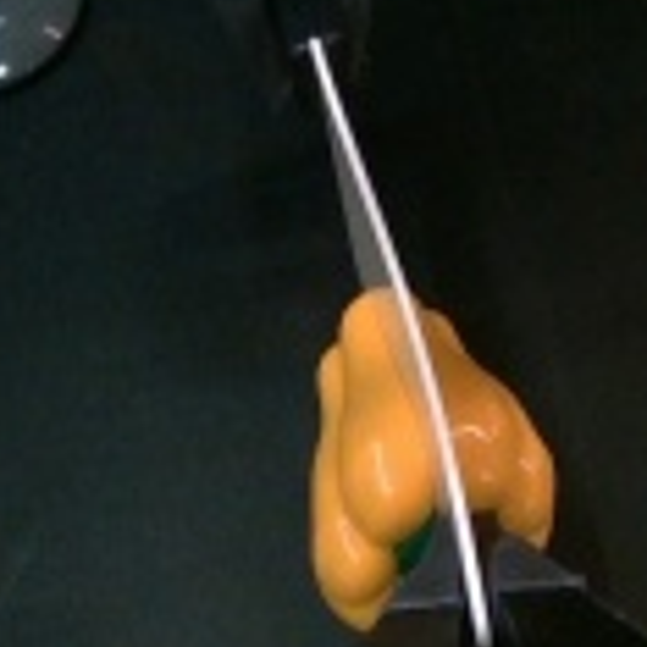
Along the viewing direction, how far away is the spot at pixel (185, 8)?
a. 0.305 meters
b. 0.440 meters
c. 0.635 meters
a

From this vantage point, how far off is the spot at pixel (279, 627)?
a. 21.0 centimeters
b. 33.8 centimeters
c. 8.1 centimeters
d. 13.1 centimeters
a

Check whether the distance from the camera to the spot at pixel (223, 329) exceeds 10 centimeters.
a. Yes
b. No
a

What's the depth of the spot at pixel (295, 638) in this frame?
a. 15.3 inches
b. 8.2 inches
b

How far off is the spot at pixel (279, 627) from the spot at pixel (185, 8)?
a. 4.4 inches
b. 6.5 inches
b

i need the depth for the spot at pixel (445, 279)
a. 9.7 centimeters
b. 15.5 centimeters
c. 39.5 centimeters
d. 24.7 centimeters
d

